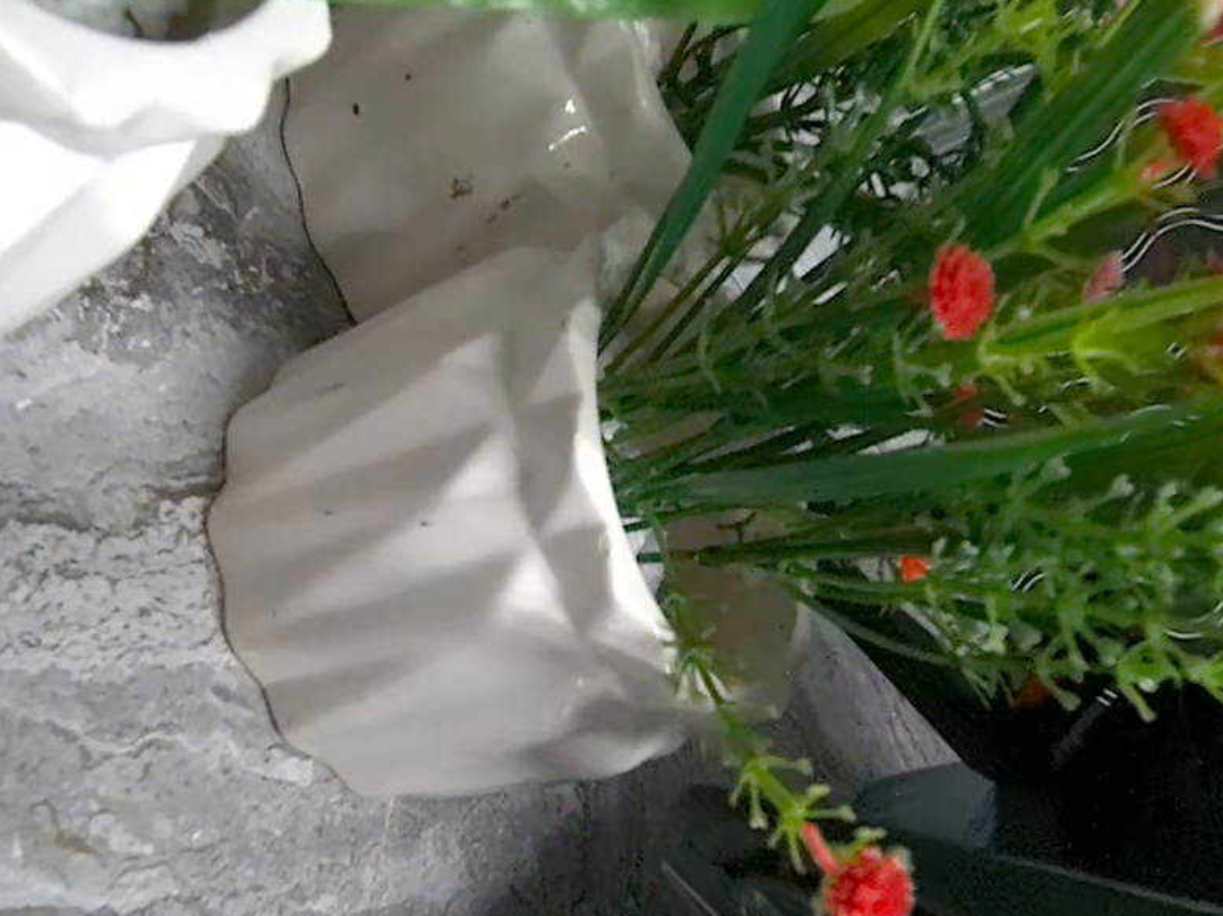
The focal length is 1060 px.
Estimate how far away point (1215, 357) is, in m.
0.115
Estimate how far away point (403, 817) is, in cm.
22.0
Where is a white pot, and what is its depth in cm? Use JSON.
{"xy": [441, 615], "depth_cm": 16.9}
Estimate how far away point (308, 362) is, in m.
0.191
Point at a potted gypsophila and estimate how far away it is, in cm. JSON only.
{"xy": [884, 392], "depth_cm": 13.7}
